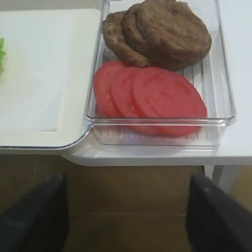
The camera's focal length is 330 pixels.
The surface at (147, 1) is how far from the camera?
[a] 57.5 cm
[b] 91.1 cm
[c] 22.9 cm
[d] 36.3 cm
[d]

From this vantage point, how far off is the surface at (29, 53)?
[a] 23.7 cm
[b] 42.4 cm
[b]

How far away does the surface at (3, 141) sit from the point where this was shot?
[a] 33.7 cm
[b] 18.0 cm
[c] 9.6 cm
[a]

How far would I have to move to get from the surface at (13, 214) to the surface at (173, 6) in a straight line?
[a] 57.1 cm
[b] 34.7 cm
[b]

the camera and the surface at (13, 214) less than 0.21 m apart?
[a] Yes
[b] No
[a]

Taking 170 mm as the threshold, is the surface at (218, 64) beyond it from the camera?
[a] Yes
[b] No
[a]

